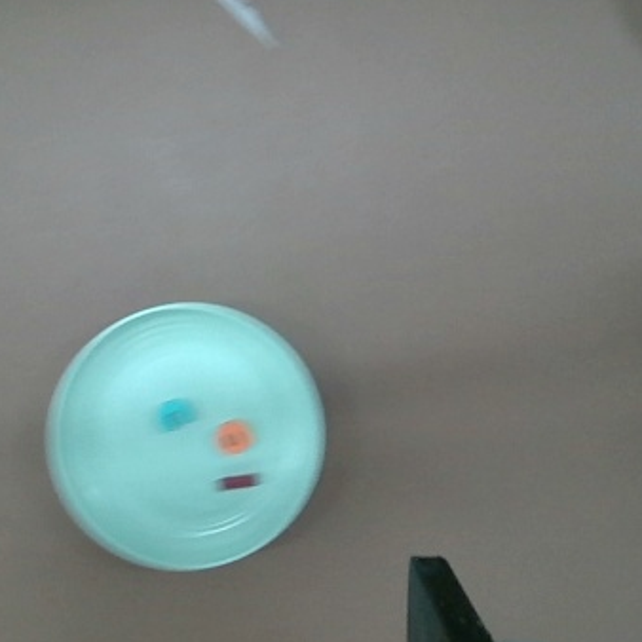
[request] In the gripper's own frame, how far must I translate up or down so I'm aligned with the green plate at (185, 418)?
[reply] down: 6.4 cm
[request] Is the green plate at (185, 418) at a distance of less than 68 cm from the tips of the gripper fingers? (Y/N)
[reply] Y
